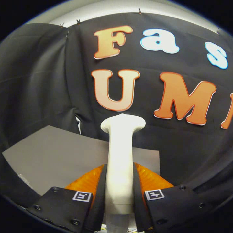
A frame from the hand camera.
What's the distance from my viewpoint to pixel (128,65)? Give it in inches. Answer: About 21.4 inches.
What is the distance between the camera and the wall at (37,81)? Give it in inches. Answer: It's 20.8 inches away.
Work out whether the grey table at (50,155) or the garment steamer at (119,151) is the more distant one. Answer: That would be the grey table.
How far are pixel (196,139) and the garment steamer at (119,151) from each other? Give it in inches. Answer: roughly 24.2 inches
